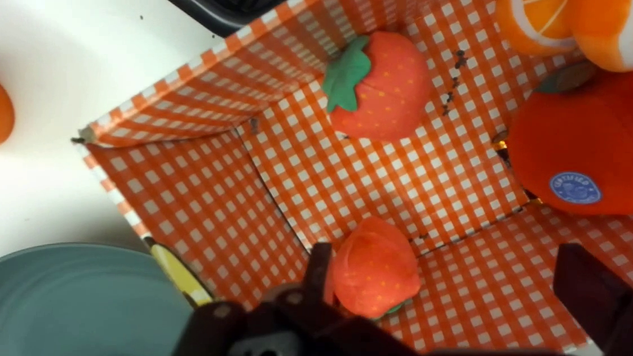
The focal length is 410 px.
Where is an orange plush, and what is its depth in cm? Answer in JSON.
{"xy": [625, 29], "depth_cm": 15.6}
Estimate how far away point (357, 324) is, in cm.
9.6
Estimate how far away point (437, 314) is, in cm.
22.6
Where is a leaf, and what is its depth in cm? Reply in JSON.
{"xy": [576, 78], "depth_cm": 18.5}
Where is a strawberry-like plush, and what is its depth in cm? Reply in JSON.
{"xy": [375, 270], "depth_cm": 21.9}
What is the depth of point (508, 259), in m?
0.233
